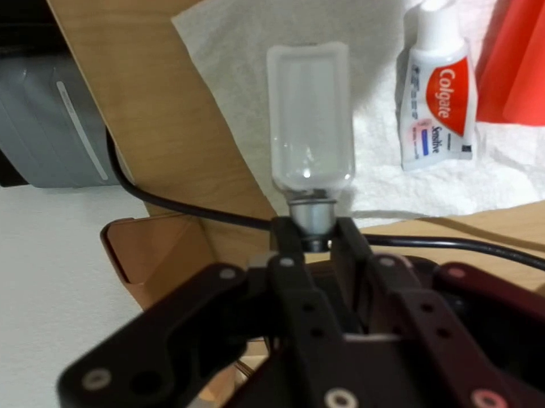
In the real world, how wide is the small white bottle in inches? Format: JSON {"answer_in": 1.2}
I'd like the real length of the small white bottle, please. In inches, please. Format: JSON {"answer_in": 3.0}
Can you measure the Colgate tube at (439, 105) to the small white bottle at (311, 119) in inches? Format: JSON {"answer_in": 3.8}
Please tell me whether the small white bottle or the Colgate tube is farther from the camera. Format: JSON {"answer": "Colgate tube"}
